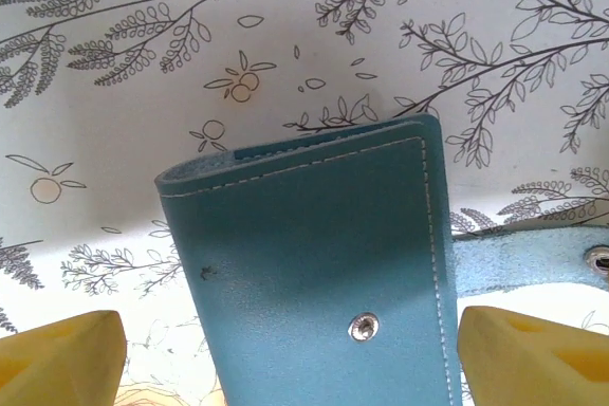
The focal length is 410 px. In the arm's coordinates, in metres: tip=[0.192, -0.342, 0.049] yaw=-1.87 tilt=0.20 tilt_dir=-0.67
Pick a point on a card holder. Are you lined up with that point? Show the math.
Card holder: at (312, 239)
Going straight down, the gripper lands at: (287, 298)
Error right in the image ≈ 0.007 m
Error up in the image ≈ 0.016 m
Image right, in the arm's axes = (cos(yaw), sin(yaw)) = (cos(-1.87), sin(-1.87)) = (-0.295, -0.956)
Image up, in the arm's axes = (-sin(yaw), cos(yaw)) = (0.956, -0.295)
Move = error right × image right + error up × image up = 0.007 × (-0.295, -0.956) + 0.016 × (0.956, -0.295) = (0.013, -0.011) m
Target = tip + move = (0.192, -0.342) + (0.013, -0.011) = (0.205, -0.353) m
Length of the move = √(0.013² + (-0.011)²) = 0.017 m
Lined up (within 0.02 m)? 0.017 < 0.02, so yes
